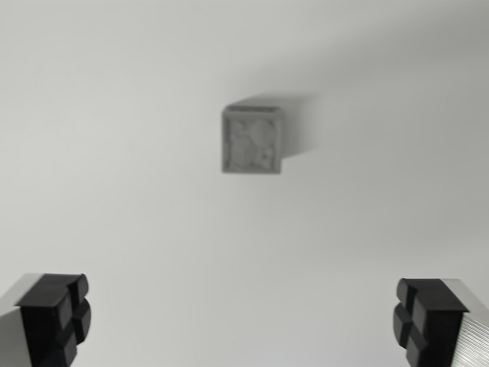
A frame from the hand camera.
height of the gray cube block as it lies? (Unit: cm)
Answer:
Approx. 5.1 cm
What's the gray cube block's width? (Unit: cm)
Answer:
Approx. 5.0 cm
